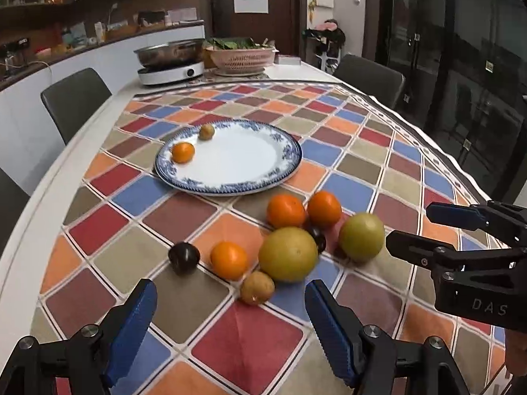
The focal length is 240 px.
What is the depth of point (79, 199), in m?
0.32
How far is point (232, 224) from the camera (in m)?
0.26
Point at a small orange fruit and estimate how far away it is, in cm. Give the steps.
Location: (324, 206)
Opposite edges: (318, 191), (330, 226)
Apparent size = sqrt((330 - 318)**2 + (226 - 191)**2) = 37 px
Actual size ~ 3.8 cm
Depth = focal length * actual size / apparent size = 240 * 3.8 / 37 = 24.6 cm
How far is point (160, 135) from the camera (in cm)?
43.6
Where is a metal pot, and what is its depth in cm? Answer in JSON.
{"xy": [177, 53], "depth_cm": 64.5}
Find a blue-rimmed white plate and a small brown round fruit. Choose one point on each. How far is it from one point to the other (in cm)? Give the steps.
Blue-rimmed white plate: at (247, 157), depth ~ 35.2 cm
Small brown round fruit: at (258, 287), depth ~ 18.6 cm
Difference in the image plane ~ 14.6 cm
Depth difference = 35.2 - 18.6 = 16.6 cm
Total distance = sqrt(difference in the image plane**2 + depth difference**2) = sqrt(14.6**2 + 16.6**2) = 22.1 cm
